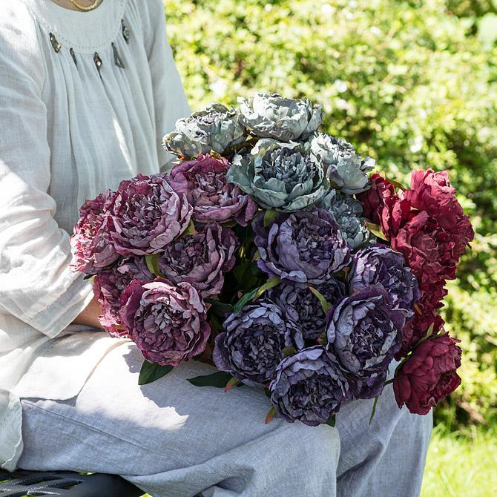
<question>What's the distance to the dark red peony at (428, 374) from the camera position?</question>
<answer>1.41 m</answer>
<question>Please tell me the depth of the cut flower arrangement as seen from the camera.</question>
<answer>1.40 m</answer>
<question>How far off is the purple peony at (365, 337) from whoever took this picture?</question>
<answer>1.36 m</answer>
